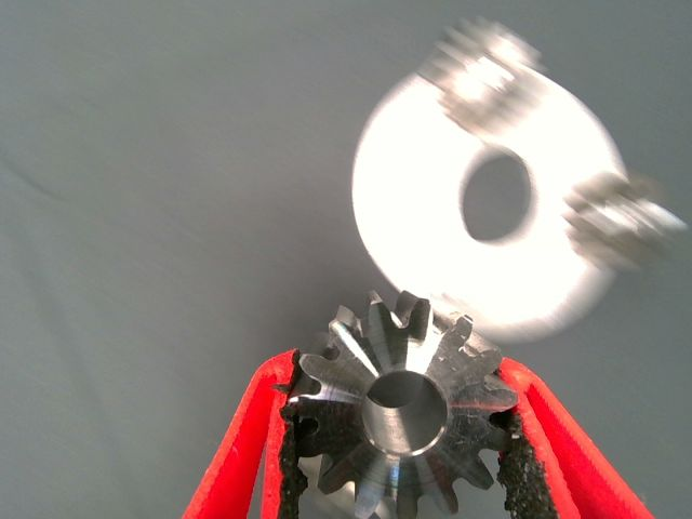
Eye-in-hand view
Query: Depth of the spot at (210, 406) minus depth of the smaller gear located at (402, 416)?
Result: 0.123m
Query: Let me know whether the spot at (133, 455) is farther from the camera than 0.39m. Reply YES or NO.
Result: NO
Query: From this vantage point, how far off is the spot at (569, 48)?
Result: 0.227m
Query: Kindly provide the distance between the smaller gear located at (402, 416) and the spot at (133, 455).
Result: 0.175m
